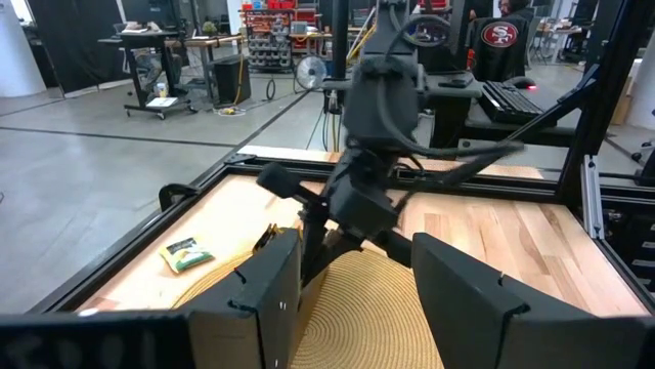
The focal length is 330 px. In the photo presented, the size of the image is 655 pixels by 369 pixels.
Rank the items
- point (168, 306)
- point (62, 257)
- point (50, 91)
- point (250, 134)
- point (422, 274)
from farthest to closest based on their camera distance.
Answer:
point (50, 91) > point (250, 134) > point (62, 257) > point (168, 306) > point (422, 274)

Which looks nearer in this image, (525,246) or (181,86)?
(525,246)

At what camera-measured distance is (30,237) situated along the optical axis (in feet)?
6.514

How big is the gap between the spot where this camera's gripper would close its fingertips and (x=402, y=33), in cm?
32.3

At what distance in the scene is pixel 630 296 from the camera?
44.2 centimetres

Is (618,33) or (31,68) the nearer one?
(618,33)

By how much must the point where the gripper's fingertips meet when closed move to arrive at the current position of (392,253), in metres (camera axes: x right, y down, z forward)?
(0.054, 0.049, 0.234)

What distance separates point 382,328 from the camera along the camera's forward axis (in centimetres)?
40.1

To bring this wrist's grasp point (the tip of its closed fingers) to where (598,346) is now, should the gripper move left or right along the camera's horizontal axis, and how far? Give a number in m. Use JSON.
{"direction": "right", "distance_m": 0.025}

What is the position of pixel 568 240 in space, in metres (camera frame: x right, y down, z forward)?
(0.401, 0.089, 0.552)

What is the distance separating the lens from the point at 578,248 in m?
0.533

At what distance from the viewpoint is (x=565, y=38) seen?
4.134 meters

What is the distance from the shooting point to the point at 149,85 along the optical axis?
421.4cm

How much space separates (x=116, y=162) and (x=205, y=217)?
2.854 metres

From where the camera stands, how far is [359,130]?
279mm

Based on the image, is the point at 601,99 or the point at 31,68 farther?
the point at 31,68

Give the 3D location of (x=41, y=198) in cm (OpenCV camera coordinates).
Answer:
(-209.9, 7.8, 238.1)

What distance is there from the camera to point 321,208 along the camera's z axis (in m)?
0.338

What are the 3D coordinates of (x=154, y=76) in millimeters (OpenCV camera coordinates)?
(-2276, -1433, 4246)

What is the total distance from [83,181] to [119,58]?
111.37 inches

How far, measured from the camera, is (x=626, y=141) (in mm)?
3157

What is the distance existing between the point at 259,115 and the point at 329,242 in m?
3.886

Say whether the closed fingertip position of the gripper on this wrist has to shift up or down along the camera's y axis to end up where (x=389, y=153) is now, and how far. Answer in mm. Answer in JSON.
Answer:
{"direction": "up", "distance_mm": 53}

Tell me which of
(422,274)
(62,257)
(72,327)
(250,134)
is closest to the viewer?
(72,327)

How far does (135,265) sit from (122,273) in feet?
0.065

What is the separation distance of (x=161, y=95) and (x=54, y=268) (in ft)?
9.844

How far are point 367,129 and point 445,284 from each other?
207mm
